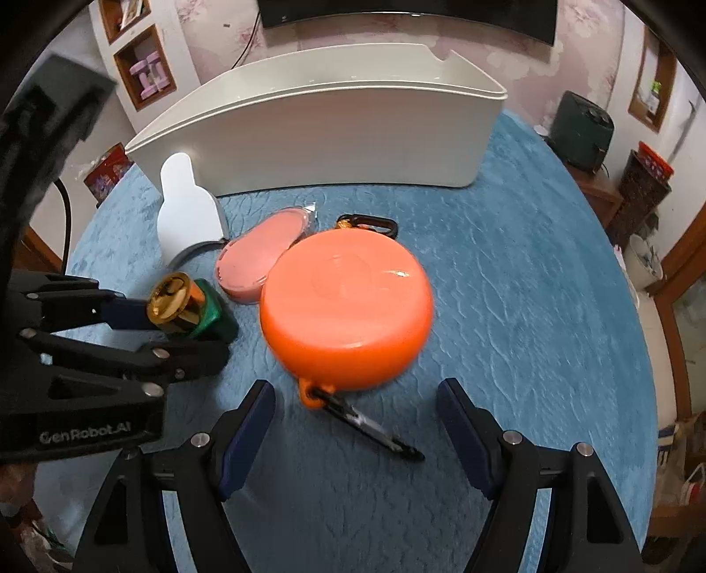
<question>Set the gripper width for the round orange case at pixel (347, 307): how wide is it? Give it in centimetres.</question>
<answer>6.8 cm.</answer>
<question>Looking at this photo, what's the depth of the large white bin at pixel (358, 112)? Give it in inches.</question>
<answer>5.1 in.</answer>
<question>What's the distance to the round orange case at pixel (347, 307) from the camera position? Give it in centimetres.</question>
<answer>10.0 cm.</answer>
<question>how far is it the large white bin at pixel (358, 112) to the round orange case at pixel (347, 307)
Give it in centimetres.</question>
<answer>12.1 cm.</answer>
